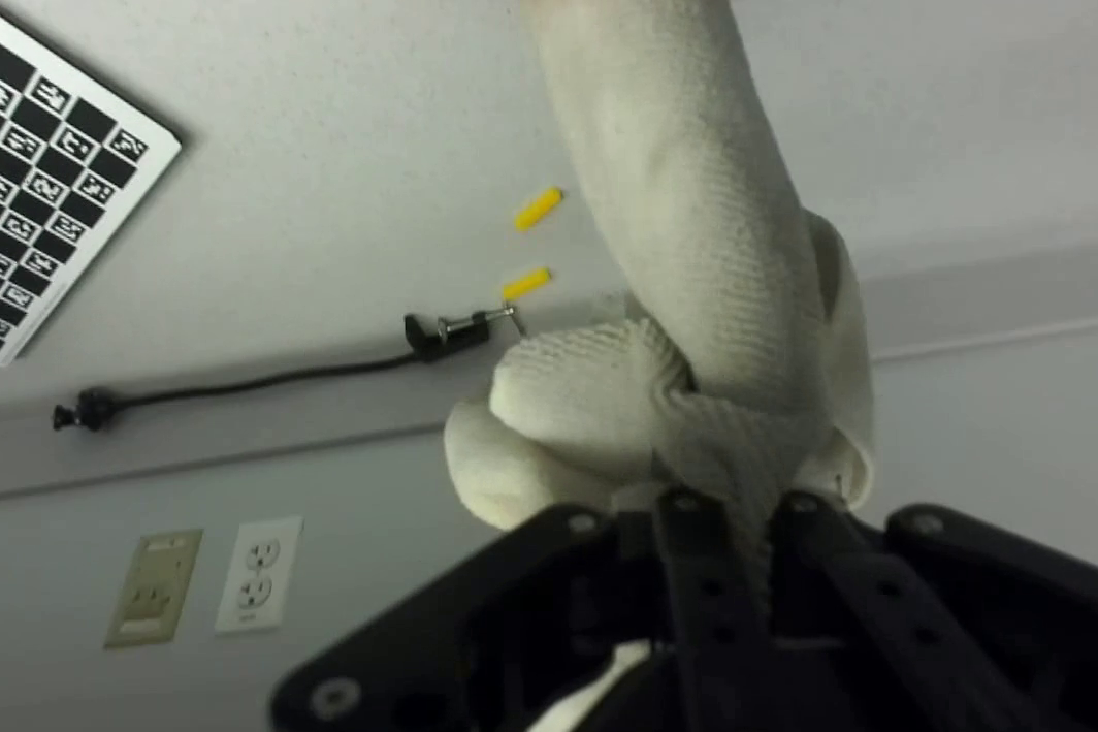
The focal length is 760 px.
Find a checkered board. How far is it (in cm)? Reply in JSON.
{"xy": [32, 158], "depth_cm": 63.7}
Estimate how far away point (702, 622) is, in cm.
9.1
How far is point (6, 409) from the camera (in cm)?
92.8
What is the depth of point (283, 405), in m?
0.894
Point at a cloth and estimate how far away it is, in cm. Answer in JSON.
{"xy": [706, 393], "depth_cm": 14.5}
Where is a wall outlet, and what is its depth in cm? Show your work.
Pixel: (261, 564)
Endpoints: (247, 629), (270, 520)
Apparent span = sqrt((270 - 247)^2 + (629 - 520)^2) = 111 px
True span: about 11.2 cm
Depth = focal length * true span / apparent span = 760 * 11.2 / 111 = 76.7 cm
